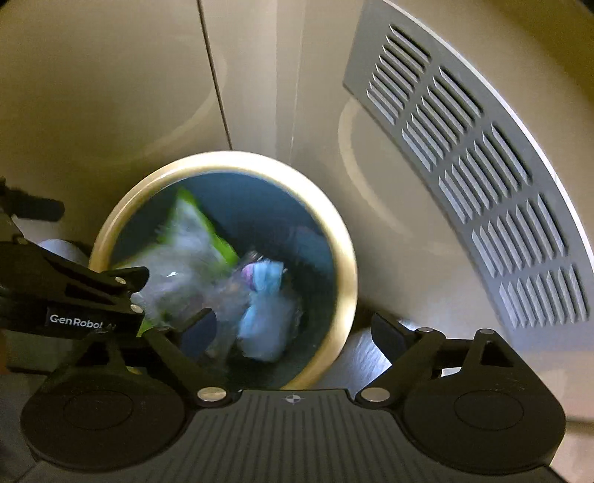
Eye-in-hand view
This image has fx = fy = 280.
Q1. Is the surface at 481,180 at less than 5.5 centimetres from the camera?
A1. nope

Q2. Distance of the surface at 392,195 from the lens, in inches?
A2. Estimated at 8.9 inches.

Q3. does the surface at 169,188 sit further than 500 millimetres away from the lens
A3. nope

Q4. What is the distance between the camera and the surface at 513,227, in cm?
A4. Approximately 12.0 centimetres.

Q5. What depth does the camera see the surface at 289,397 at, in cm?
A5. I'd say 5.7 centimetres.

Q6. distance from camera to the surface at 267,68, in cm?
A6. Depth: 25.9 centimetres.

